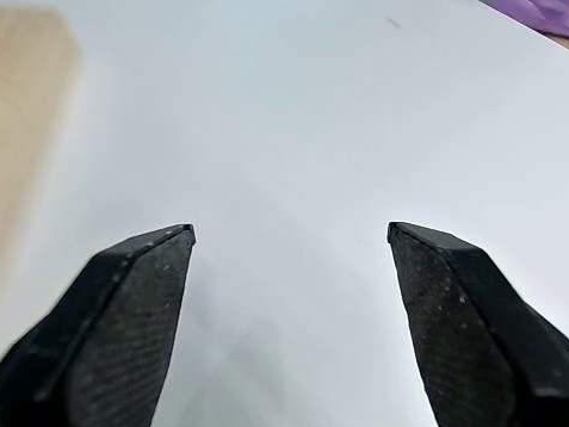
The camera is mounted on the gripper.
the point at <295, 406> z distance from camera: 11.1 centimeters
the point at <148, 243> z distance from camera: 7.9 centimeters
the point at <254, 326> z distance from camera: 12.4 centimeters
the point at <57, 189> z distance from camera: 14.6 centimeters
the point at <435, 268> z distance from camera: 7.3 centimeters
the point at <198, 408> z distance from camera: 10.7 centimeters
